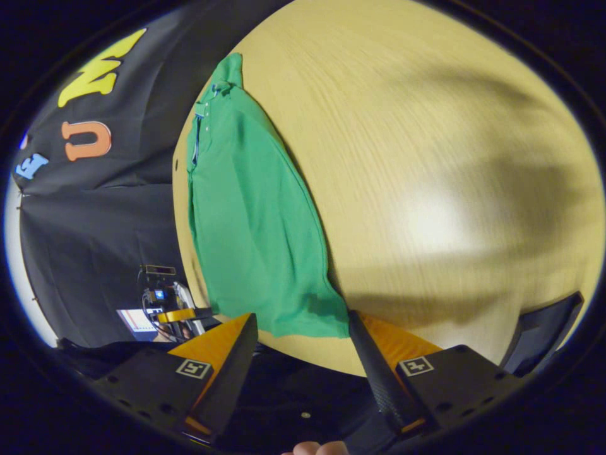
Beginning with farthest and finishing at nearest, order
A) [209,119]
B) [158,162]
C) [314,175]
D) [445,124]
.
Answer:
[158,162] > [209,119] > [314,175] > [445,124]

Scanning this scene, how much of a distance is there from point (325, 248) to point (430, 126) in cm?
12.0

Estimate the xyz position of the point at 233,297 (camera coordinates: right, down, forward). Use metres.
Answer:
(-0.117, 0.132, 0.309)

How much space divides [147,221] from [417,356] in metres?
1.262

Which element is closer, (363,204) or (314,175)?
(363,204)

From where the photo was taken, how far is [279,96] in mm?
175

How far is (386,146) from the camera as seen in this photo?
0.357ft

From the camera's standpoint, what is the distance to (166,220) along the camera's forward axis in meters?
0.979

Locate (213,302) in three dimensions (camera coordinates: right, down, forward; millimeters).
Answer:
(-206, 194, 408)

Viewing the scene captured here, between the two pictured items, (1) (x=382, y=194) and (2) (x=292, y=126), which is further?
(2) (x=292, y=126)

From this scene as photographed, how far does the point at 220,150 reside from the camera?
284 millimetres

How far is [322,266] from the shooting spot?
15.7 centimetres

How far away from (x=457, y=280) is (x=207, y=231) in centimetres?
39.0

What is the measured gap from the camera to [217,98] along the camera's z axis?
311mm

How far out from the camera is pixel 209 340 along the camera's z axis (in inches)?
3.65

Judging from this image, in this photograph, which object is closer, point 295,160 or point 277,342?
point 295,160

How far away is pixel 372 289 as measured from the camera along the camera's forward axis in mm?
130

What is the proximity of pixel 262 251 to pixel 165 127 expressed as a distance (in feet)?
2.593

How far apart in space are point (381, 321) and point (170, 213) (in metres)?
1.198

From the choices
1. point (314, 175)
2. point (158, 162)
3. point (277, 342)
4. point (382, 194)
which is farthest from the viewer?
point (158, 162)

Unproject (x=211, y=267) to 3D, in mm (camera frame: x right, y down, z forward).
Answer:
(-187, 92, 377)

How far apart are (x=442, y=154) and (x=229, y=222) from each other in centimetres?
26.5

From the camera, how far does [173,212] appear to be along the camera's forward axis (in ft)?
3.249
